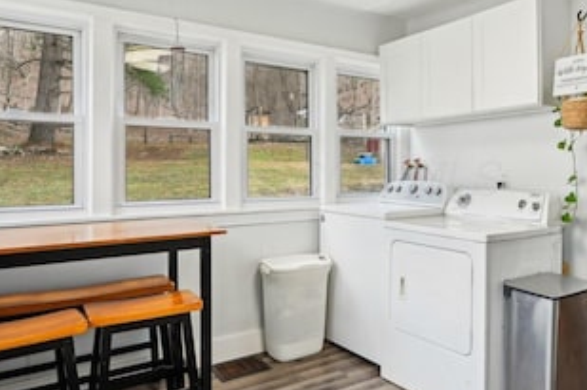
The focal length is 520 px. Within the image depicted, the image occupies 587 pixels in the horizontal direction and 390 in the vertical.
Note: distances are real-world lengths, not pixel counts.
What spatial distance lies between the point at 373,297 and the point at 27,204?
2010 mm

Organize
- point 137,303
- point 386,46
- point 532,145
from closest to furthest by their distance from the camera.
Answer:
point 137,303, point 532,145, point 386,46

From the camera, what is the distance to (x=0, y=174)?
303cm

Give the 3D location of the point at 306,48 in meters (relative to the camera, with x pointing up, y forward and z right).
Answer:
(1.04, 3.68, 0.12)

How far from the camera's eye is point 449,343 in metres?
2.61

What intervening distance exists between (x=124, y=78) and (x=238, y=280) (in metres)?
1.42

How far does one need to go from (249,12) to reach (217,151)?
3.08 feet

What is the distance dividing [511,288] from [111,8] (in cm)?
263

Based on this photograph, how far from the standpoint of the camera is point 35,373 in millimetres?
2853

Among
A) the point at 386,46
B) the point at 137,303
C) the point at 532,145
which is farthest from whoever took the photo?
the point at 386,46

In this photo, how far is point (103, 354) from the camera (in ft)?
7.74

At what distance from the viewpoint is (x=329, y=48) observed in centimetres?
378

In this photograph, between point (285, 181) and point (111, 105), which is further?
point (285, 181)

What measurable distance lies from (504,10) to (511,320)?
5.63ft

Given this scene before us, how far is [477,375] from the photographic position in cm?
244

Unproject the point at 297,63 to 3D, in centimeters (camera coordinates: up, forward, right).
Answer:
(96, 380, 5)

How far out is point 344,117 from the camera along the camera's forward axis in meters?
4.01

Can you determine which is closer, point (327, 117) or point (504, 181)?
point (504, 181)

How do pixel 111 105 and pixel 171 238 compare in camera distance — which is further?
pixel 111 105

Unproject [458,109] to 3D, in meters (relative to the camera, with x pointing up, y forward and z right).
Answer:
(0.55, 3.17, 1.06)

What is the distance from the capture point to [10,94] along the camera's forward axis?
303 centimetres

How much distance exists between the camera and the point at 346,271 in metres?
3.52

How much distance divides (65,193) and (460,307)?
2263mm
